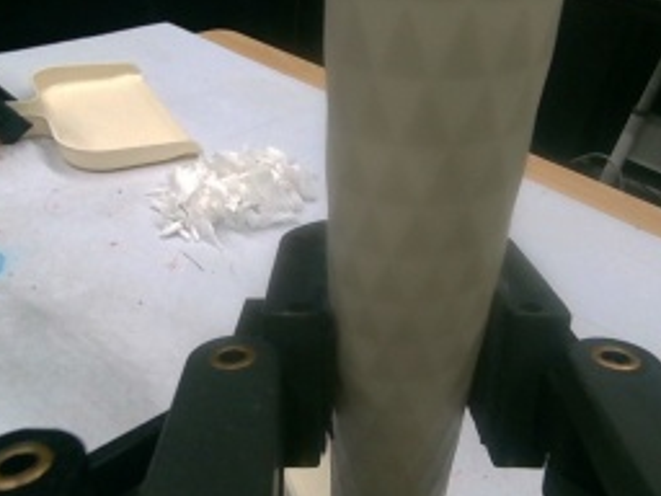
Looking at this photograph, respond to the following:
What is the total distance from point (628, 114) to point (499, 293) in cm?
177.3

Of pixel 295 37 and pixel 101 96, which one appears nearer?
pixel 101 96

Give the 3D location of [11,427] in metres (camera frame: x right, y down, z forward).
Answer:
(-0.141, 0.080, 0.251)

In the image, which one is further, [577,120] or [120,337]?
[577,120]

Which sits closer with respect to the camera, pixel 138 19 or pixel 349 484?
pixel 349 484

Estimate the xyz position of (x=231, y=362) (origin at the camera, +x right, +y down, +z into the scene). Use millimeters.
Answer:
(-13, 15, 73)

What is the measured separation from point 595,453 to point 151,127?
1.573ft

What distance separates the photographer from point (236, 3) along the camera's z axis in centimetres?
165.3

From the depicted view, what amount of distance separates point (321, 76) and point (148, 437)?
26.06 inches

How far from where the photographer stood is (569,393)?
6.9cm

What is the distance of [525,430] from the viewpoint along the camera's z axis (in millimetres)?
80

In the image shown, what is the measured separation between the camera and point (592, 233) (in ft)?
1.449

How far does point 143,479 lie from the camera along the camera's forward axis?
69 mm

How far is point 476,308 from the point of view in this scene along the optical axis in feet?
0.242

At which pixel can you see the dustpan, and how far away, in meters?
[109, 109], 0.501 meters

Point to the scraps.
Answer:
(231, 189)

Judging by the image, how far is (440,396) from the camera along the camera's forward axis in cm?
8.1

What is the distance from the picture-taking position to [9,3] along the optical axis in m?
1.179

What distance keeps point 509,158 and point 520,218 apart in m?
0.408
